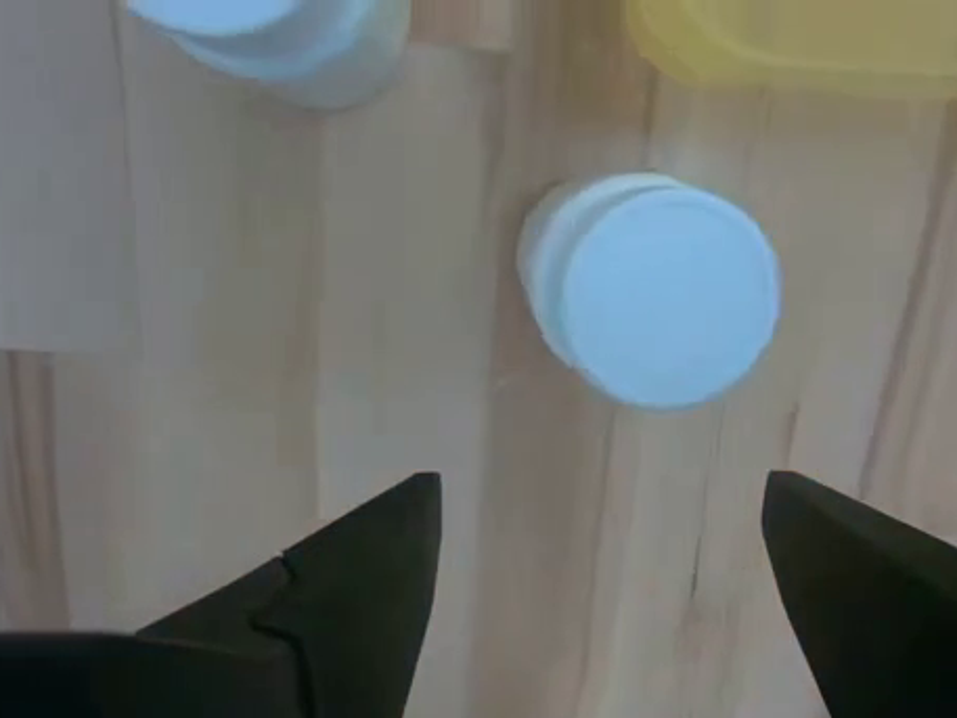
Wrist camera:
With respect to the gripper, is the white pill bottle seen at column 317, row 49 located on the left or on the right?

Going by the photo, left.

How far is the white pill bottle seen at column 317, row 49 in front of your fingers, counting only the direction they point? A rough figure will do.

1 in along the approach axis.

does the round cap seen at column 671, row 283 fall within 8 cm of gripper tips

yes

